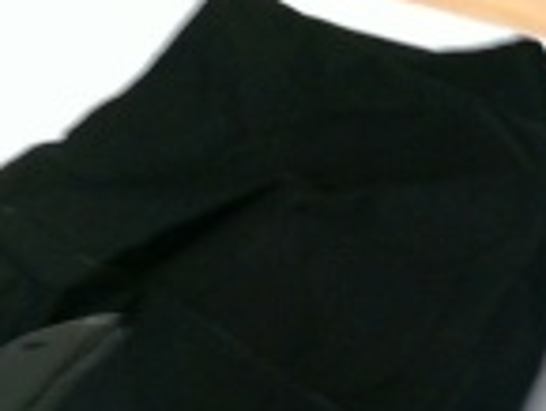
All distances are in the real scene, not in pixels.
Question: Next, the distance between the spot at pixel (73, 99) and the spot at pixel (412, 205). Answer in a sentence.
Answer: A string stretched from the spot at pixel (73, 99) to the spot at pixel (412, 205) would measure 16.1 cm.

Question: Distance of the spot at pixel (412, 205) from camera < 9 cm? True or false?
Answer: False.

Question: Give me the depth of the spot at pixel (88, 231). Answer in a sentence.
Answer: The estimated depth of the spot at pixel (88, 231) from the camera is 23.1 cm.

